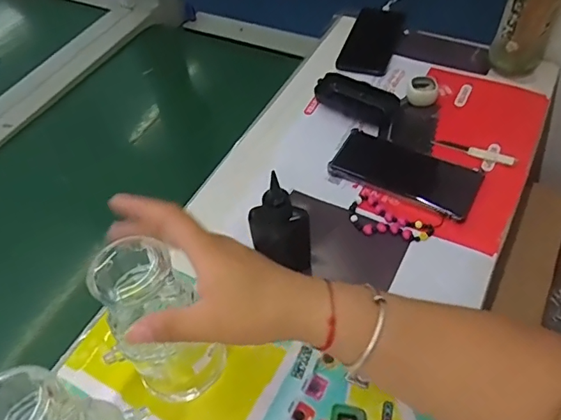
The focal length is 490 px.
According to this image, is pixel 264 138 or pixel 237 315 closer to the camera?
pixel 237 315

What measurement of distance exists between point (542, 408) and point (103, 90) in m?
0.692

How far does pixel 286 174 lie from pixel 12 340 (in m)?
0.523

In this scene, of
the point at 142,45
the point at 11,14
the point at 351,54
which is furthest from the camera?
the point at 11,14

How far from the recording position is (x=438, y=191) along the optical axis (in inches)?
23.46

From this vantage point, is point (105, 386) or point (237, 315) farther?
point (105, 386)

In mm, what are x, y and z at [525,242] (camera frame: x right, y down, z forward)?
(313, 41, 626)

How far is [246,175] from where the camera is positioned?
0.594 metres

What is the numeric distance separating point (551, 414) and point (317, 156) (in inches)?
14.48

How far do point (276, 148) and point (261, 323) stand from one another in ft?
1.119

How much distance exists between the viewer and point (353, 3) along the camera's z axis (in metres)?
1.180

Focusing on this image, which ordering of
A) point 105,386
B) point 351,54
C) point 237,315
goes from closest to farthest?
point 237,315, point 105,386, point 351,54

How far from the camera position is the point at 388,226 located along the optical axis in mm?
534

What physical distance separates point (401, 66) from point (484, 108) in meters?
0.142

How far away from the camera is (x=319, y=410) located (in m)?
0.427

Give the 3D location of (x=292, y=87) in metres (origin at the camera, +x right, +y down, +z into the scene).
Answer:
(0.018, -0.177, 0.704)

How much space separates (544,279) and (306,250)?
1.111 ft

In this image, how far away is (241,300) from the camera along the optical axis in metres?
0.314

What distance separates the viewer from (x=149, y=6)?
86.6cm

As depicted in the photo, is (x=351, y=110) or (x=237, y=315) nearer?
(x=237, y=315)

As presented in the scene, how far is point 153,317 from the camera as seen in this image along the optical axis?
12.08 inches

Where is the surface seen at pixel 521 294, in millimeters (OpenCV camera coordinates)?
(307, 108, 626)

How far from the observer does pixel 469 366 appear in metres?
0.340
